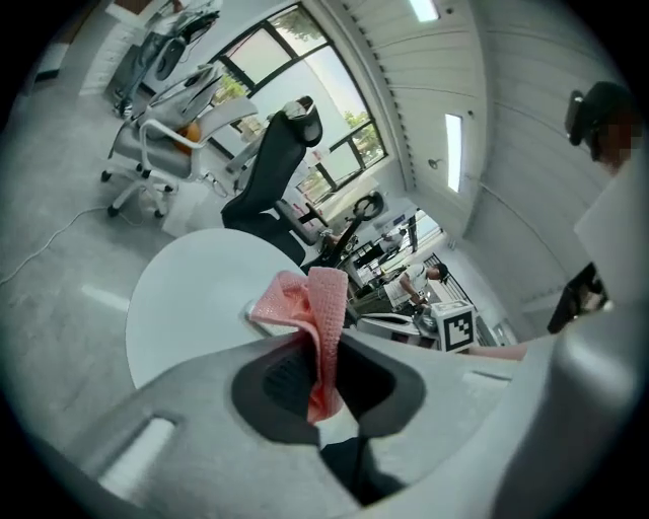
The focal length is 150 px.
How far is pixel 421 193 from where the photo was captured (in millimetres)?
3499

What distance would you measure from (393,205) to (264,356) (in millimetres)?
4601

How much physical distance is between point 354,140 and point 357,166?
610 mm

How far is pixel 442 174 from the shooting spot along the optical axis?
233.0 cm

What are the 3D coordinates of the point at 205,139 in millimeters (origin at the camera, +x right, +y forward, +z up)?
(-602, 538, 589)

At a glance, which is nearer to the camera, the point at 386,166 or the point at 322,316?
the point at 322,316

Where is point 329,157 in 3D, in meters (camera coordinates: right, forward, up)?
(0.090, 2.893, 2.071)

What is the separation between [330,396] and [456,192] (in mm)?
2840

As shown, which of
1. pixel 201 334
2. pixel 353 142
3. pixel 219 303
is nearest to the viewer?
pixel 201 334

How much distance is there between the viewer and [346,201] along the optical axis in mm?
3238

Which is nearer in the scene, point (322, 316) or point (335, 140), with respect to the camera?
point (322, 316)

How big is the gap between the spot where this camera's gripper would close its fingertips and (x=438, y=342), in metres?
0.188

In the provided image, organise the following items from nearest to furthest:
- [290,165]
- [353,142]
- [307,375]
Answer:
1. [307,375]
2. [290,165]
3. [353,142]

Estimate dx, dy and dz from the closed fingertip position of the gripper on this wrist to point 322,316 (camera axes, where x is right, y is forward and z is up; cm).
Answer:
(-0.9, -1.7, 1.5)

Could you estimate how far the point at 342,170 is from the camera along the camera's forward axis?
10.490ft

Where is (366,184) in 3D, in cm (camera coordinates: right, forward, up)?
(91.3, 310.9, 155.5)

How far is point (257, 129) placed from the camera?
77.89 inches

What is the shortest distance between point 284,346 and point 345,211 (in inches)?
130.70

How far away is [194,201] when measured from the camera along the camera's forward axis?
109.0 centimetres

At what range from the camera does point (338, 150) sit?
2.831m

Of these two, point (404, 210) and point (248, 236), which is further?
point (404, 210)

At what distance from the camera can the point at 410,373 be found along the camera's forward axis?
0.049 meters

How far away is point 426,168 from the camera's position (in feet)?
8.777

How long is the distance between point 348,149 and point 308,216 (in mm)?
2683

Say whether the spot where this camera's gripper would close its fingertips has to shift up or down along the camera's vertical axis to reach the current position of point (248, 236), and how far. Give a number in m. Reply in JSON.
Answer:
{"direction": "up", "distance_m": 0.104}

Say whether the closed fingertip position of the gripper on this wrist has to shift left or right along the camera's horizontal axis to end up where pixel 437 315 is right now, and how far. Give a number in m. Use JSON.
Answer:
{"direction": "right", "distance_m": 0.165}

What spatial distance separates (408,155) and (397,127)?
0.768 meters
